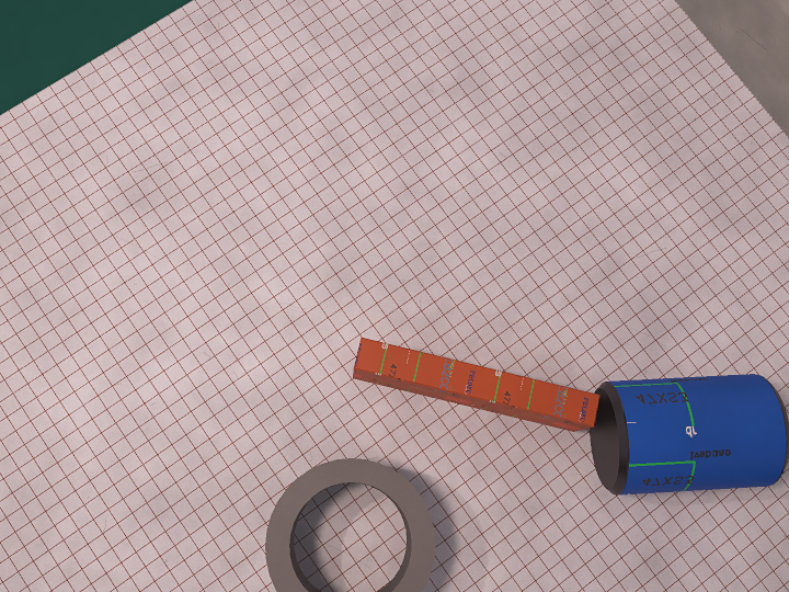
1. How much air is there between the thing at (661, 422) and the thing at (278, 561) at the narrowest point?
~4.6 inches.
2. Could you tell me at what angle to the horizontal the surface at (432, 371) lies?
~0 degrees.
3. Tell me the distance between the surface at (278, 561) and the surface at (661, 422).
~9.9 inches.
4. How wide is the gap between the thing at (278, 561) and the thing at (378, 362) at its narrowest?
~2.1 inches.
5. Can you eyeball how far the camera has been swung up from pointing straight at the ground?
~12 degrees.
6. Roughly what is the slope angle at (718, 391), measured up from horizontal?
~42 degrees.
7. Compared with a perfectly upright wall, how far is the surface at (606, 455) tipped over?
~0 degrees.
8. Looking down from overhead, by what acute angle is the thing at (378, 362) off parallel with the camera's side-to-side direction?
~13 degrees.
